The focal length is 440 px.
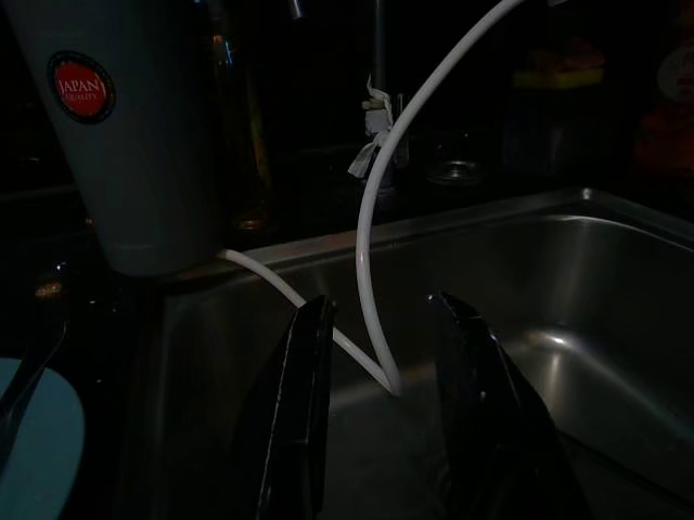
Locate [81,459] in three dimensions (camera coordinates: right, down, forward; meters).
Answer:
(-0.126, 0.097, 0.206)

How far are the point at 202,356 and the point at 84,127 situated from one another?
0.191m

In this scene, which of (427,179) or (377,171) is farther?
(427,179)

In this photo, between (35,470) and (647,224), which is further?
(647,224)

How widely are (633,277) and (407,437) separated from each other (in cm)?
29.4

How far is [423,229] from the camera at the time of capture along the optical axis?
46.1cm

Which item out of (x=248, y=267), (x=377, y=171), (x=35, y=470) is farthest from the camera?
(x=248, y=267)

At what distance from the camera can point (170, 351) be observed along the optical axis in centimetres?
33.3

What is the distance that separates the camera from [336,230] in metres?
0.441

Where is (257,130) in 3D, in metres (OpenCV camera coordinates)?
(-0.085, -0.112, 0.405)

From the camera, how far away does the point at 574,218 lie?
496 mm

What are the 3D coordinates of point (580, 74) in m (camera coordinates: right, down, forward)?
(0.251, -0.195, 0.485)

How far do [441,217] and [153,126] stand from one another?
0.940 ft

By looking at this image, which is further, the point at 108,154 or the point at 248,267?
the point at 248,267

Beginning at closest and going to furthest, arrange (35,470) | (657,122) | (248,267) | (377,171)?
(35,470) < (377,171) < (248,267) < (657,122)

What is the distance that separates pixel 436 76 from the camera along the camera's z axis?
350mm

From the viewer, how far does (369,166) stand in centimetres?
47.6

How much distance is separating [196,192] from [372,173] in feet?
0.461

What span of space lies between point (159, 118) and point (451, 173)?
32.8 centimetres

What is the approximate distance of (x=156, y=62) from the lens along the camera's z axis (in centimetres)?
29.6

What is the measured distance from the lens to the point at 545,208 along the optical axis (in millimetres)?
510

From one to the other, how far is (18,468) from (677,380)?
544 millimetres

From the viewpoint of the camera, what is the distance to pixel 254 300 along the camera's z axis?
412mm
